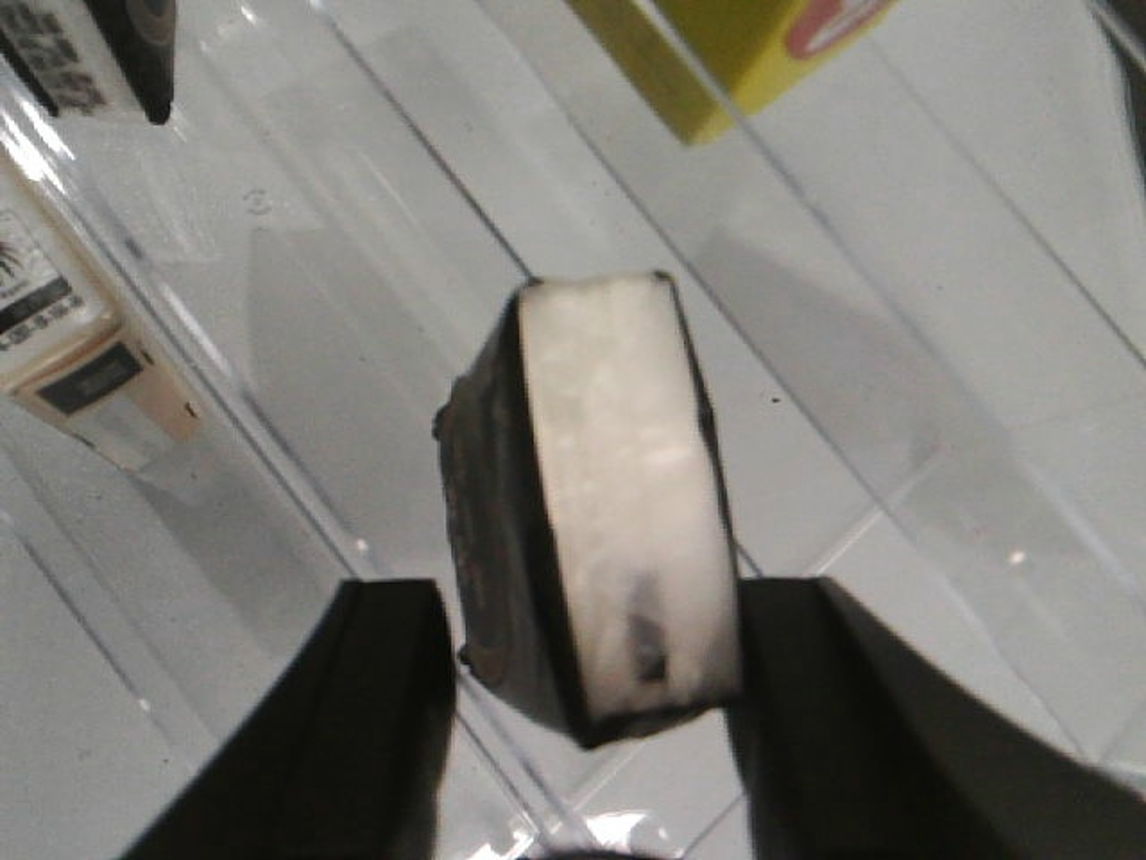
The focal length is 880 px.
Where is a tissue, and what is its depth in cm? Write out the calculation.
Location: (609, 466)
Edges: (557, 281), (615, 741)
Size in pixels = sqrt((615 - 557)**2 + (741 - 281)**2) = 464 px
Real size ~ 5.4 cm
Depth = focal length * real size / size in pixels = 880 * 5.4 / 464 = 10.2 cm
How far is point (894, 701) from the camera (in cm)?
8.5
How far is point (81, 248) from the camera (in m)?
0.16
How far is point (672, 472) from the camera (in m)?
0.11
